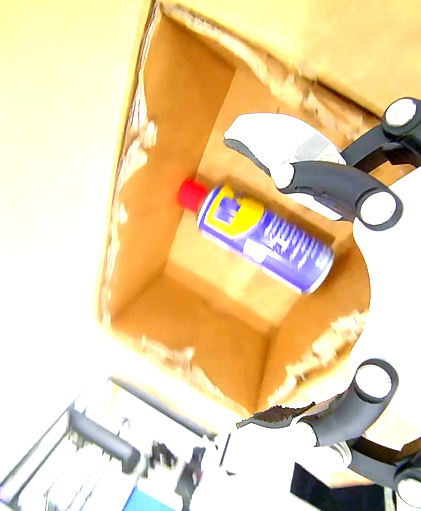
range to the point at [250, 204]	283 mm.
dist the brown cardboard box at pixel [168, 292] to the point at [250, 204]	190 mm.
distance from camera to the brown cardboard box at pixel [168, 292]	377 mm.
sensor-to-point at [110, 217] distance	202 mm.
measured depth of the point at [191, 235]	372 mm.
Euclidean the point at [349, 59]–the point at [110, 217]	184 mm.
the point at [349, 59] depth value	119 mm.
